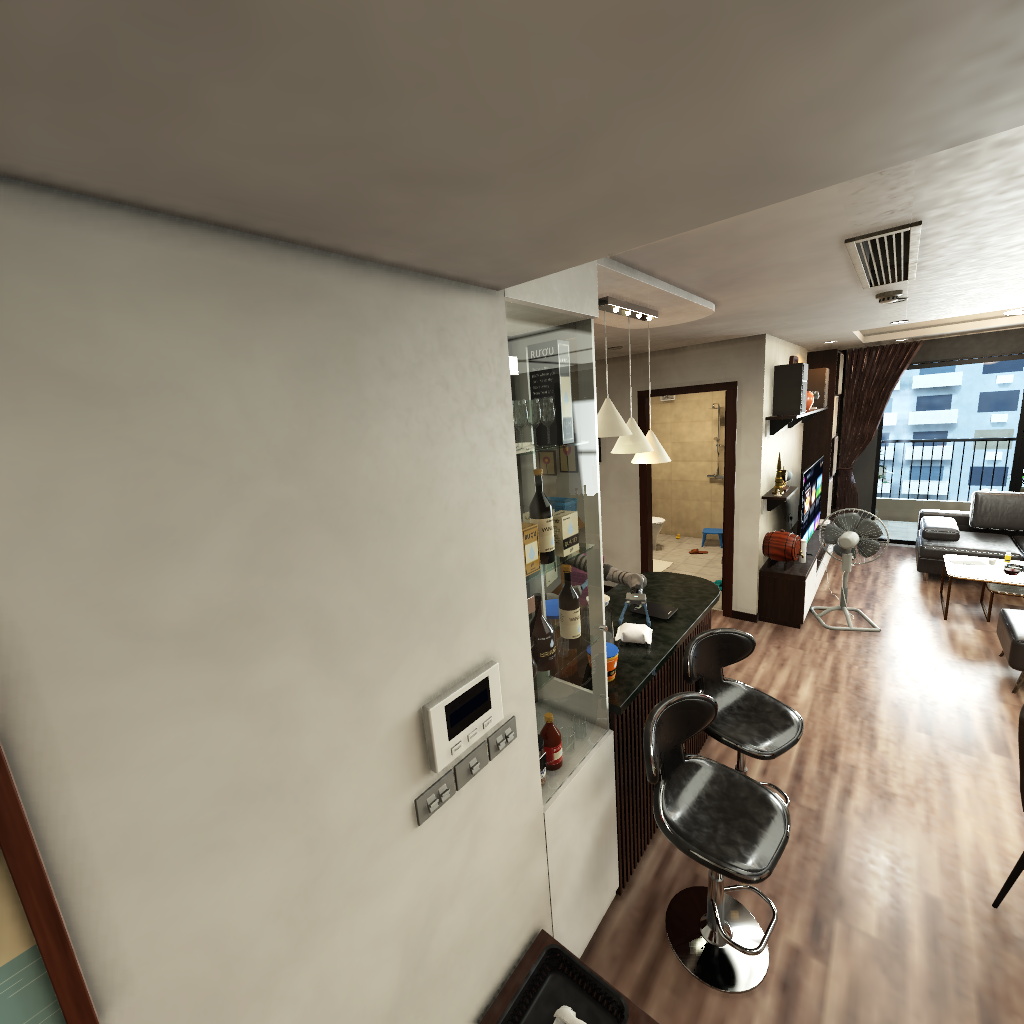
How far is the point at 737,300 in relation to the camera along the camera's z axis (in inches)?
95.30

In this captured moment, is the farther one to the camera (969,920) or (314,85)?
(969,920)

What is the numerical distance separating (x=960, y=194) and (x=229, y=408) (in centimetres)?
191.9

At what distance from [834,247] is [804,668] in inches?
121.72

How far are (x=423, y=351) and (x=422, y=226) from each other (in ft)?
0.896

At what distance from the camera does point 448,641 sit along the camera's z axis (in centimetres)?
108.6

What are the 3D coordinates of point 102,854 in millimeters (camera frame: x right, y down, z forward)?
(-555, 464, 618)

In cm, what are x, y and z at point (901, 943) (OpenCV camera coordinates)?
(149.8, 165.9, 175.3)

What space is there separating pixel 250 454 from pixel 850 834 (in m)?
3.012

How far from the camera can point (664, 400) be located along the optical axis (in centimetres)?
698.2

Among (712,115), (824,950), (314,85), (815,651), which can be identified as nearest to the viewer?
(314,85)

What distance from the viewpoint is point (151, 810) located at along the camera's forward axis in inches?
25.87

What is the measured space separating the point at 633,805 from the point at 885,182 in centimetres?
236.0

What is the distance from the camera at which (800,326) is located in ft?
11.660

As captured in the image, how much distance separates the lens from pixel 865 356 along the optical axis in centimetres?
571.4

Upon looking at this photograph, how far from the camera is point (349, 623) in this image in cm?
88.0

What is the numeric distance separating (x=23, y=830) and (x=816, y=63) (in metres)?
1.185

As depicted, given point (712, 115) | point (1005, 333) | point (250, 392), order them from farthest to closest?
point (1005, 333)
point (250, 392)
point (712, 115)

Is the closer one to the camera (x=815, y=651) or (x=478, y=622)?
(x=478, y=622)

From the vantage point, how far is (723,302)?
2.443 meters

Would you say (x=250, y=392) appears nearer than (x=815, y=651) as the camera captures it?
Yes

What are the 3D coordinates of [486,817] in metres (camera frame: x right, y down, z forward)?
(-0.070, 0.835, 1.245)

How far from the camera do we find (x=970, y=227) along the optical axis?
61.13 inches
